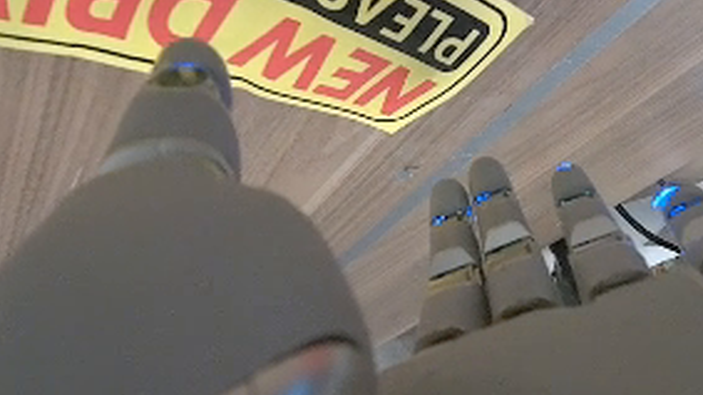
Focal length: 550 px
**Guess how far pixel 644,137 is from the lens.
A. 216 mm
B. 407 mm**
B. 407 mm

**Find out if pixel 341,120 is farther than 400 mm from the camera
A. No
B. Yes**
A. No

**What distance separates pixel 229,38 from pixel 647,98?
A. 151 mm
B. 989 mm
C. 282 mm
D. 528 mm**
C. 282 mm

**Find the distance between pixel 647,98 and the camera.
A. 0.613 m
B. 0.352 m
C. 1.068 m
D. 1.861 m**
B. 0.352 m

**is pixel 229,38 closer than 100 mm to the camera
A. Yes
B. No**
B. No

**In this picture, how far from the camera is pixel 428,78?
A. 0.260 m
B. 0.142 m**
A. 0.260 m

